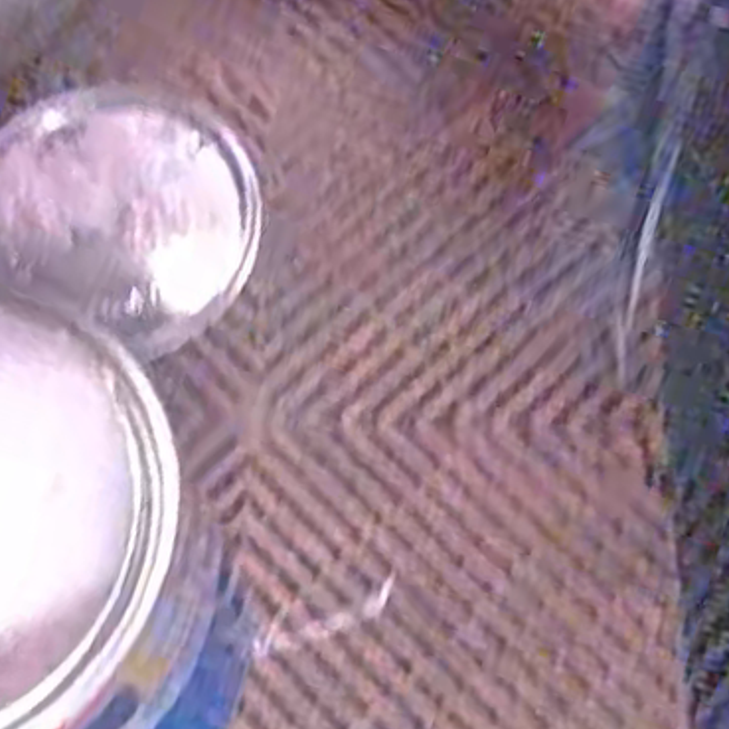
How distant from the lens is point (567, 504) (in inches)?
21.84

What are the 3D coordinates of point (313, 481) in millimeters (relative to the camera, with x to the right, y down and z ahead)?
(-25, 56, 561)

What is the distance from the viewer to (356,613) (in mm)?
535

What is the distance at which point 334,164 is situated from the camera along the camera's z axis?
63.0 centimetres

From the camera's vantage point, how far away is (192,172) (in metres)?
0.627

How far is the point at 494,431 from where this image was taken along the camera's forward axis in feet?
1.874

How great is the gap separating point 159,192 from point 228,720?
0.895 feet

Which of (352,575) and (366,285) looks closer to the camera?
(352,575)

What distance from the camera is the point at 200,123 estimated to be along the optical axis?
63.6cm

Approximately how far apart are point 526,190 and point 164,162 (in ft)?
0.627

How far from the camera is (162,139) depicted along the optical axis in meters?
0.632

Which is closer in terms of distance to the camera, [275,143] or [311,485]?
[311,485]

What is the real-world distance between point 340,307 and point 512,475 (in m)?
0.121

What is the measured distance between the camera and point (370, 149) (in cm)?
63.5

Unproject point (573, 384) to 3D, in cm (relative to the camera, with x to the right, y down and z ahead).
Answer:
(10.3, 1.0, 57.6)

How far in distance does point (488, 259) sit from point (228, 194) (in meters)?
0.142

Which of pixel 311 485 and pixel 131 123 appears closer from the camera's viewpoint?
pixel 311 485

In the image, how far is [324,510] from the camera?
0.555m

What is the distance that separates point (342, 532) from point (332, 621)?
42 mm

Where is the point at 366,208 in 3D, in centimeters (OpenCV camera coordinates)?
(0.1, -8.2, 62.1)
